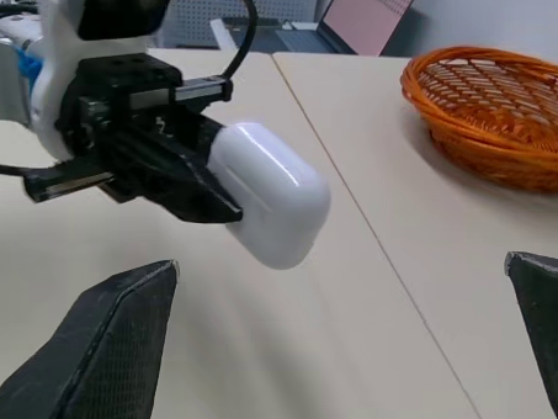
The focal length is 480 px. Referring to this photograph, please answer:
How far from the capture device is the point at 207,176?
0.185 m

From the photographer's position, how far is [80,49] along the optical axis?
21.6 cm

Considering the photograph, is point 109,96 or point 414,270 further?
point 414,270

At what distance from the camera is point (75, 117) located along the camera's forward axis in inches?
8.73

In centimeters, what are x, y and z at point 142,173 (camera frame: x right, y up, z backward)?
(-5.7, 1.5, -20.5)

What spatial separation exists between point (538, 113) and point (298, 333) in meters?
0.490

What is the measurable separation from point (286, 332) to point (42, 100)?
20.6cm

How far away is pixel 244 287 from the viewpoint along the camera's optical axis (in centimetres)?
35.9

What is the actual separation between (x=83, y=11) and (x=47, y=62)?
3.8 centimetres

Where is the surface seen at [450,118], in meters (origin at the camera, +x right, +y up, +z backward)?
(0.176, 0.093, -0.485)

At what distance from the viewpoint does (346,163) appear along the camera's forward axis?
520 mm

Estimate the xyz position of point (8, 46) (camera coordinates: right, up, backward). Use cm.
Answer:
(-13.6, 8.2, -24.9)

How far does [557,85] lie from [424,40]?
0.455 meters

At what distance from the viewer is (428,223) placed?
1.491 feet

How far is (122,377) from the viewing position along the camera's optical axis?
73 mm

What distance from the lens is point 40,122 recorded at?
0.233m

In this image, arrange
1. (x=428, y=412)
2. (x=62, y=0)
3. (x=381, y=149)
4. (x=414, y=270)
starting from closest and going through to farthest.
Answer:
(x=62, y=0)
(x=428, y=412)
(x=414, y=270)
(x=381, y=149)

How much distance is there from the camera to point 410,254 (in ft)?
1.364

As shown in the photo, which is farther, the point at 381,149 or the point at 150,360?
the point at 381,149

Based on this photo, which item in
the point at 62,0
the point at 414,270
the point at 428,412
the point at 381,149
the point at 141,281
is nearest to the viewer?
the point at 141,281

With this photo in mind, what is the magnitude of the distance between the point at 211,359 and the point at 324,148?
0.981 ft

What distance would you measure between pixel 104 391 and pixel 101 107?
164mm

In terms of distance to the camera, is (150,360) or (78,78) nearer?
(150,360)
